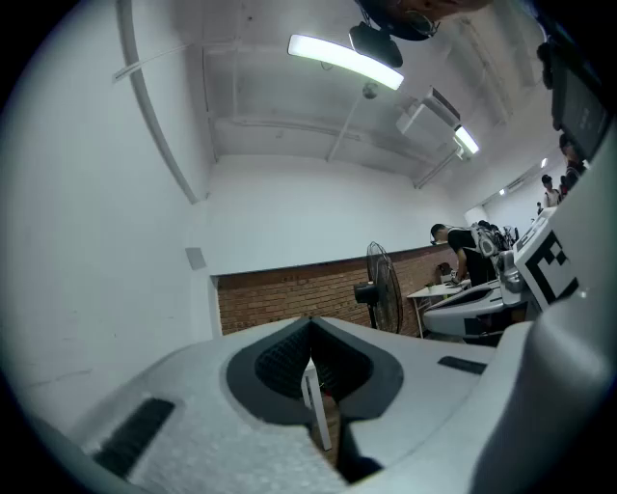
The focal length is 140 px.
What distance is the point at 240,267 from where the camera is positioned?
4.446ft

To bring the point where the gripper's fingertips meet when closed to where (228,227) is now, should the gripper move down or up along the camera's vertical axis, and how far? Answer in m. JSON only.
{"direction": "up", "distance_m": 0.249}

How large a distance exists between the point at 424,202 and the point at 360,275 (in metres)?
2.569

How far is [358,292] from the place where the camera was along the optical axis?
1.079m

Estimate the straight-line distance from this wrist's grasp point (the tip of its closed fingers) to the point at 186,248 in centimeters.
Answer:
145.1

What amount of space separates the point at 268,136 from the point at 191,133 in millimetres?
1042

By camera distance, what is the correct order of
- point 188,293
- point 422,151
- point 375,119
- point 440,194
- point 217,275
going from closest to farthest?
point 188,293 → point 217,275 → point 375,119 → point 422,151 → point 440,194

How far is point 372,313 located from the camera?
1.077m

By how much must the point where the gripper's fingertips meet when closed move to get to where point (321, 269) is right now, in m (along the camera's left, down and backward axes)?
(-0.139, 0.241, -1.614)

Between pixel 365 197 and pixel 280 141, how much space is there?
1.553 m

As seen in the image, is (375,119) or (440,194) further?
(440,194)

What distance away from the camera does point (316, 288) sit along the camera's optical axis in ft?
5.349

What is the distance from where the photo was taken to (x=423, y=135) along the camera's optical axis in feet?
5.360

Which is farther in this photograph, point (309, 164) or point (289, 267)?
point (309, 164)

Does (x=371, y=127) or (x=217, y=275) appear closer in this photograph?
(x=217, y=275)

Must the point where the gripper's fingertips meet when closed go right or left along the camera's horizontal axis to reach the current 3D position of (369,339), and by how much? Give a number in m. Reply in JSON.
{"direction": "right", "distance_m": 0.027}

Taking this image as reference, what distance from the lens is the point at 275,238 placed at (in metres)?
1.549

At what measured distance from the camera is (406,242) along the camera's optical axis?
2083mm

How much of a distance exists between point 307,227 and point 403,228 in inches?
66.02

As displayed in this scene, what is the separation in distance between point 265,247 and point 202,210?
0.747 m

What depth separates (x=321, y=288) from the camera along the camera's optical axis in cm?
164.2

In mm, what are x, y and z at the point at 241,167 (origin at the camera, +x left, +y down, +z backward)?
(937, -1079, -1764)

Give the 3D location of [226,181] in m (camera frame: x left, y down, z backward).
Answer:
(1.066, -0.814, -1.628)

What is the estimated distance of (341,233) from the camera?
5.884 feet

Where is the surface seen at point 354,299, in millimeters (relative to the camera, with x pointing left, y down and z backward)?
(-557, 673, -1691)

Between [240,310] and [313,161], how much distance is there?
2.311m

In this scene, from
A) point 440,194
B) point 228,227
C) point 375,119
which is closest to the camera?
point 228,227
